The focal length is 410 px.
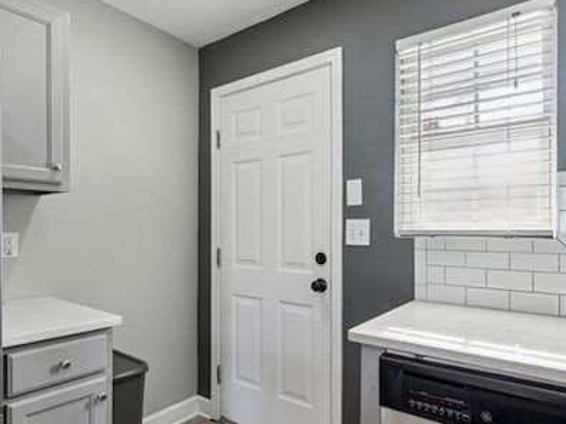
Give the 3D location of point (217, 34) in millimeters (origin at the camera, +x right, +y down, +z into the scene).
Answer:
(-413, -1118, 2704)

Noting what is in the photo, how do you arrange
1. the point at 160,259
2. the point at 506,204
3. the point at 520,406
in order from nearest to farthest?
the point at 520,406
the point at 506,204
the point at 160,259

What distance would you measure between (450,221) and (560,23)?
823 millimetres

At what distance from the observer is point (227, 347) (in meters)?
2.60

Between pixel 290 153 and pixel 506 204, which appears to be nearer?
pixel 506 204

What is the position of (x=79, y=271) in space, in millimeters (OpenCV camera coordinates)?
(-1082, 324, 2185)

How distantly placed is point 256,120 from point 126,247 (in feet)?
3.52

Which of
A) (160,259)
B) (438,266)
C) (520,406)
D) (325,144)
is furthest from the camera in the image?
(160,259)

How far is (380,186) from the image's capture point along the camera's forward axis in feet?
6.56

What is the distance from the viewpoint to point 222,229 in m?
2.67

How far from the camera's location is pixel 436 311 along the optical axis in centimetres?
160

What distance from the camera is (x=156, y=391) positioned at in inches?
98.0

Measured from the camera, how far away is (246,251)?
99.4 inches

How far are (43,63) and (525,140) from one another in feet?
6.34

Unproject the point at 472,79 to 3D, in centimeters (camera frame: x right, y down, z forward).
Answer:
(72, -50, 160)

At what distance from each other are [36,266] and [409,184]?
1.80m

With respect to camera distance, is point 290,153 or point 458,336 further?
point 290,153

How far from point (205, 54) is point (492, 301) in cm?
231

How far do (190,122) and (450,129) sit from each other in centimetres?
175

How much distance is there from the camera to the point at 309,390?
2201 millimetres

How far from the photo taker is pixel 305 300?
7.35 ft

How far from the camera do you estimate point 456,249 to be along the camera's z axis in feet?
5.70

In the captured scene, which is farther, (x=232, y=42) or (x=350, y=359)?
(x=232, y=42)
